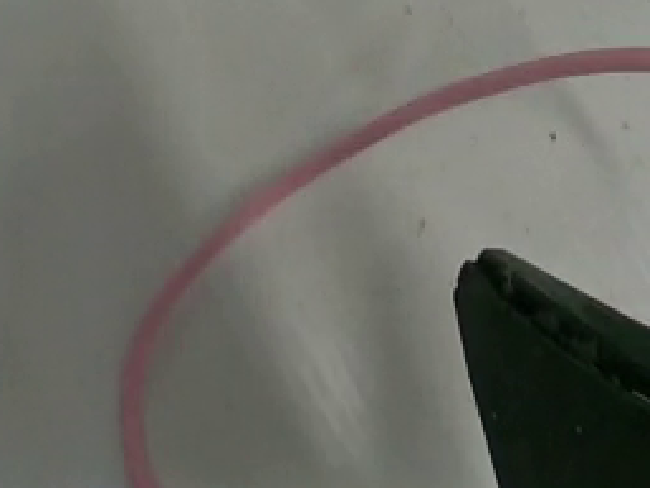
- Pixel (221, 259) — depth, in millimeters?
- Maybe 199 millimeters.
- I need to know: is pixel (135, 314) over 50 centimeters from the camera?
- no
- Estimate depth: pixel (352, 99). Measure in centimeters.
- I'd estimate 20.4 centimeters.
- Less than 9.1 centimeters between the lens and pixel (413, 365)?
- no
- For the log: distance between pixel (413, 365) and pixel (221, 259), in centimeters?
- About 4.2 centimeters apart.
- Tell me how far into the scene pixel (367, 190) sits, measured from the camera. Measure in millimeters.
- Its depth is about 203 millimeters.
